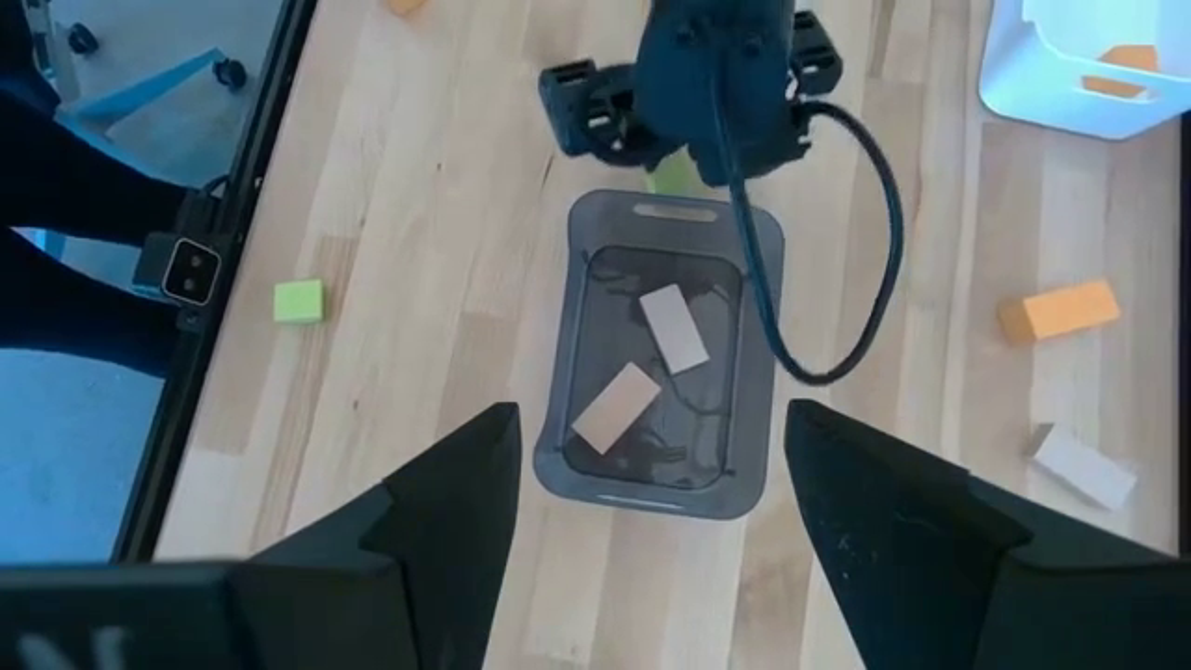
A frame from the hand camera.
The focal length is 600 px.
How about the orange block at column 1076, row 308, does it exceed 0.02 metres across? Yep
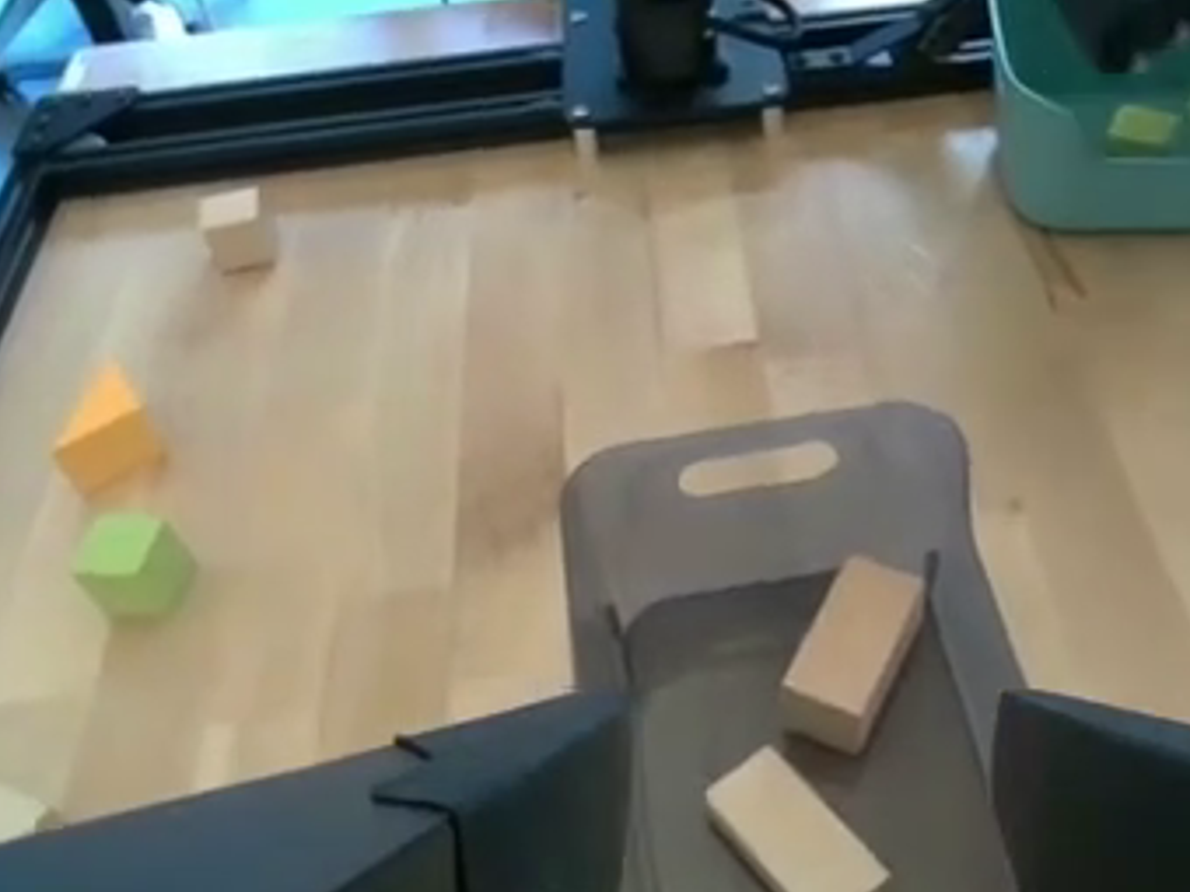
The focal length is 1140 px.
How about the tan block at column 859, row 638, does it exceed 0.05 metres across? Nope
